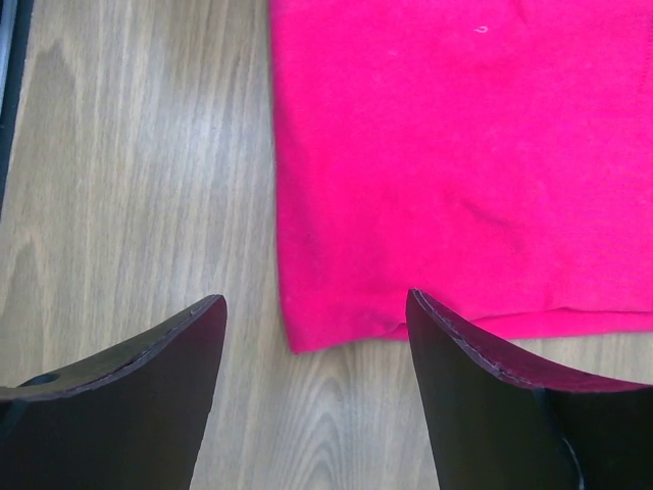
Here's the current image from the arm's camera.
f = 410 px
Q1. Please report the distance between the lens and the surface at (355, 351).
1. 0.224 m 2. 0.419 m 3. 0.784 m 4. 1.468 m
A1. 1

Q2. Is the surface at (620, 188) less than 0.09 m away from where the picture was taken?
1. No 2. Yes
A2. 1

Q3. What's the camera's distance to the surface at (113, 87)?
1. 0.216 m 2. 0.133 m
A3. 1

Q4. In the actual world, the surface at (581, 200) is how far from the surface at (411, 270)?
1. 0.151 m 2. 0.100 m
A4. 2

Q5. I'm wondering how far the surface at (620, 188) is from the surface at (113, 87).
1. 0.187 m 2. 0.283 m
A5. 2

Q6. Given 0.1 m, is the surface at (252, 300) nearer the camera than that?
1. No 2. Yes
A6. 1

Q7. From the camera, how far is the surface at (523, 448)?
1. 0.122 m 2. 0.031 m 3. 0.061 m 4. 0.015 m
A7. 3

